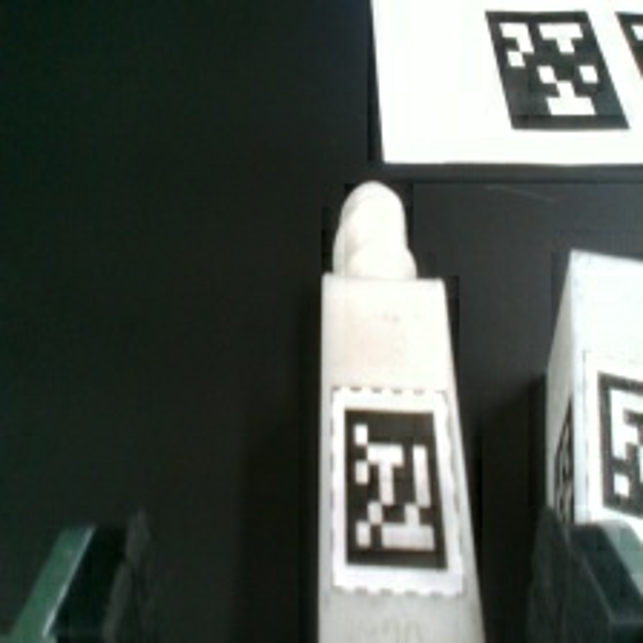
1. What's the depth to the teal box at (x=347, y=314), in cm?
I can't tell, because I don't see any teal box.
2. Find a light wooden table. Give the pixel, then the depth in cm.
The camera can't see the light wooden table from here.
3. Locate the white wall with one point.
I don't see the white wall anywhere in the frame.
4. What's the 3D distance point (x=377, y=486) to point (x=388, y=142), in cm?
It comes to 10.3 cm.
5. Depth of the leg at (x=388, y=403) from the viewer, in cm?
The camera is 10.1 cm from the leg at (x=388, y=403).
